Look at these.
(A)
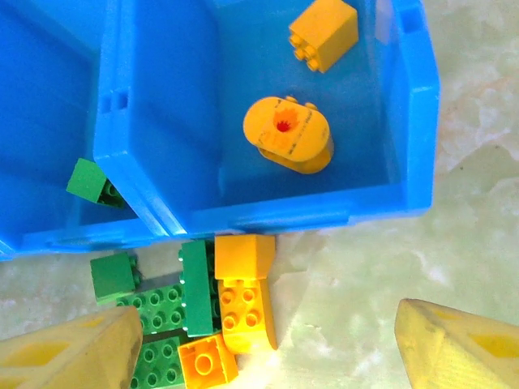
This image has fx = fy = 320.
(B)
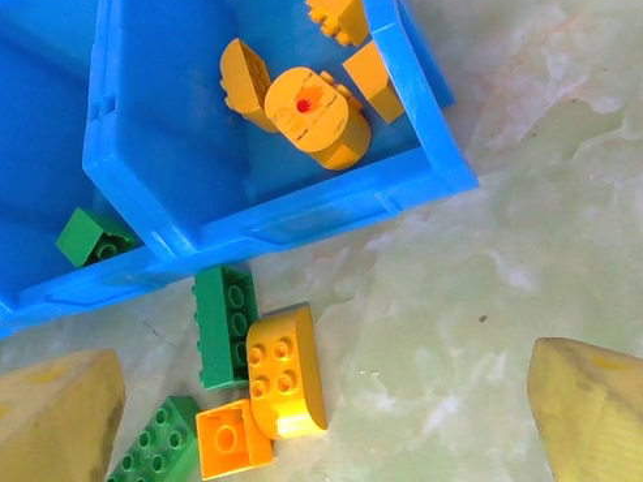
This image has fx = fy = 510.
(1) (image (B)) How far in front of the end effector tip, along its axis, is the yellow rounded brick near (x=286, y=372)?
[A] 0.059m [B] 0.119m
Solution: [B]
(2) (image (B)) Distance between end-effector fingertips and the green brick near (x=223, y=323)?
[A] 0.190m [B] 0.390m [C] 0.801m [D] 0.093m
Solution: [A]
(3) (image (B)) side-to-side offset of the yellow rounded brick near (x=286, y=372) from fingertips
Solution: 0.016m left
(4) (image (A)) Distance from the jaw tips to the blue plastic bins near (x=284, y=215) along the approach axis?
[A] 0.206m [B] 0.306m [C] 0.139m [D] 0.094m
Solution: [D]
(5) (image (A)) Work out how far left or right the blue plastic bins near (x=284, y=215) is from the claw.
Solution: 0.011m right
